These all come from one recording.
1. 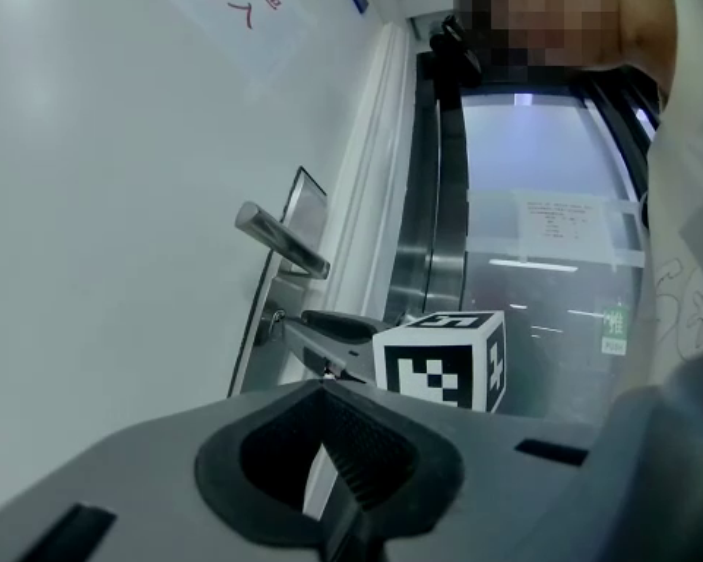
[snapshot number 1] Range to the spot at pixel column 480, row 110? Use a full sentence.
From the look of it, the spot at pixel column 480, row 110 is 79.6 cm from the camera.
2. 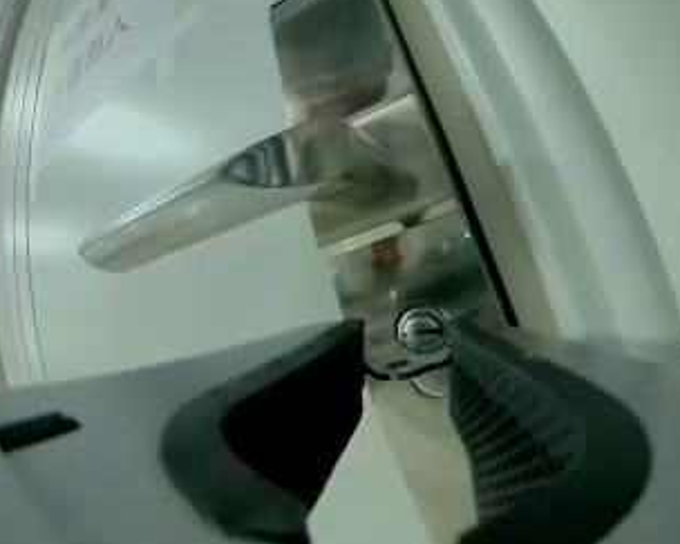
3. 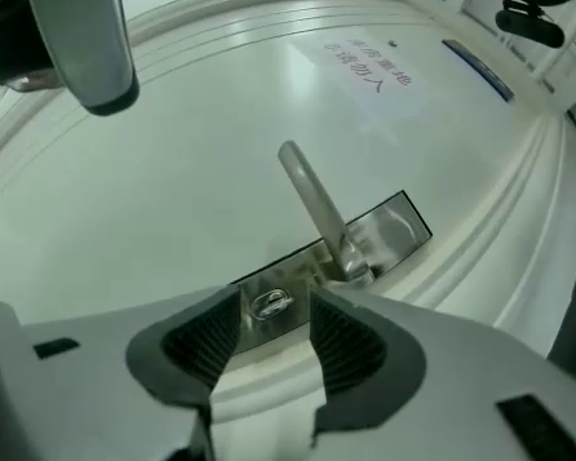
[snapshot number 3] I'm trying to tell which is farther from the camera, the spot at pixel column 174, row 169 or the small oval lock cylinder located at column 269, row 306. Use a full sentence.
As for the spot at pixel column 174, row 169 and the small oval lock cylinder located at column 269, row 306, the farther away is the spot at pixel column 174, row 169.
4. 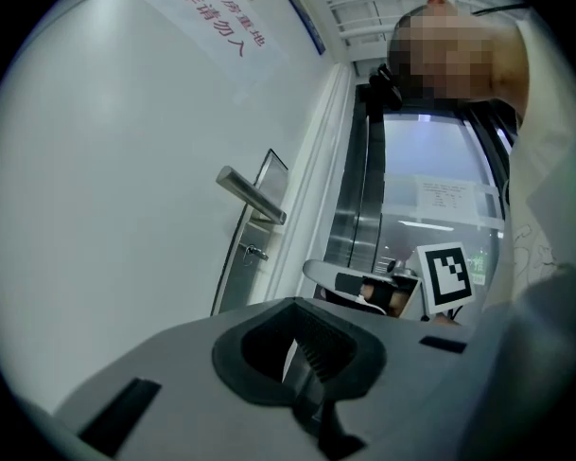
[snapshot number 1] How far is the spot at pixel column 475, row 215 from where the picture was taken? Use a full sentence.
The camera is separated from the spot at pixel column 475, row 215 by 67.8 cm.
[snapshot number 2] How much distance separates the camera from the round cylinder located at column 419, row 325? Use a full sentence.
From the lens, the round cylinder located at column 419, row 325 is about 13.5 cm away.
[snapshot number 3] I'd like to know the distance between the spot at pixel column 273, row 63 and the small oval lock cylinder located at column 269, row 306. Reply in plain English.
Straight-line distance, the spot at pixel column 273, row 63 to the small oval lock cylinder located at column 269, row 306: 40.1 cm.
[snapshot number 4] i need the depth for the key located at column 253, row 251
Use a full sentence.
From the look of it, the key located at column 253, row 251 is 25.2 cm from the camera.
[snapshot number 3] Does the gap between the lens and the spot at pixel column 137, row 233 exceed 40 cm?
No
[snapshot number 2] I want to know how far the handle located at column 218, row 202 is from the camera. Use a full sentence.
Measured from the camera, the handle located at column 218, row 202 is 11.2 cm away.
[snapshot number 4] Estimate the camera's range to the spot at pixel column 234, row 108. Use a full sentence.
The photo places the spot at pixel column 234, row 108 at a depth of 17.9 cm.
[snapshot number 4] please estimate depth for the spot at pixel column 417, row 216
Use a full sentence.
The camera sees the spot at pixel column 417, row 216 at a depth of 50.1 cm.
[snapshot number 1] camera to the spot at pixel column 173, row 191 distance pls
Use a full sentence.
The spot at pixel column 173, row 191 has a depth from the camera of 13.6 cm.
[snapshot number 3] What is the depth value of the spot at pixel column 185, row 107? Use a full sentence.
The distance from the camera to the spot at pixel column 185, row 107 is 25.6 cm.
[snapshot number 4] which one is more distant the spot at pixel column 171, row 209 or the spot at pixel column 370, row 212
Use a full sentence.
Given the spot at pixel column 171, row 209 and the spot at pixel column 370, row 212, the farther one from the lens is the spot at pixel column 370, row 212.
